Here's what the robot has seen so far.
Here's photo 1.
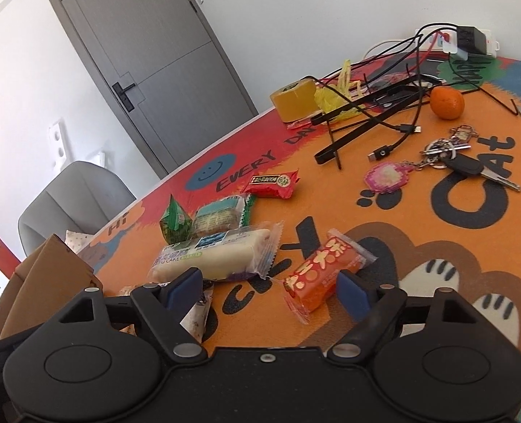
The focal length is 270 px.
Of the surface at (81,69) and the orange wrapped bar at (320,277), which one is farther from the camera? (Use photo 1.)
the surface at (81,69)
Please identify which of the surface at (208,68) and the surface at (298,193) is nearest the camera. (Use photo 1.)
the surface at (298,193)
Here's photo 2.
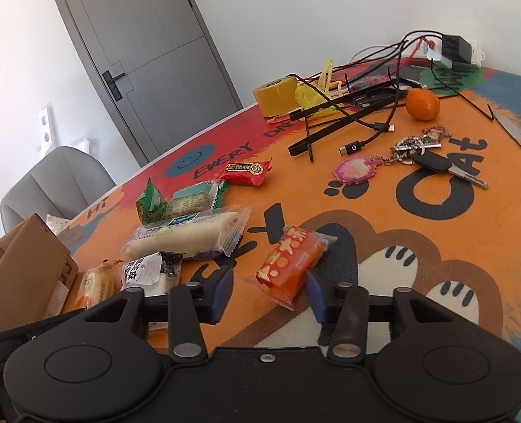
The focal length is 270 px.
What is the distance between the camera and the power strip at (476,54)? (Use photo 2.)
31.5 cm
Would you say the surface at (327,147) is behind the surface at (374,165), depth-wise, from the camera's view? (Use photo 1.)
yes
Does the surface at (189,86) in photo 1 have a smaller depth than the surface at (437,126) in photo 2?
no
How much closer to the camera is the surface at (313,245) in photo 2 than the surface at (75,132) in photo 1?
135.3 cm
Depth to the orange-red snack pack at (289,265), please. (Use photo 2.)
13.7 cm
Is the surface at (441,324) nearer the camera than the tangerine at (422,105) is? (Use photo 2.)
yes
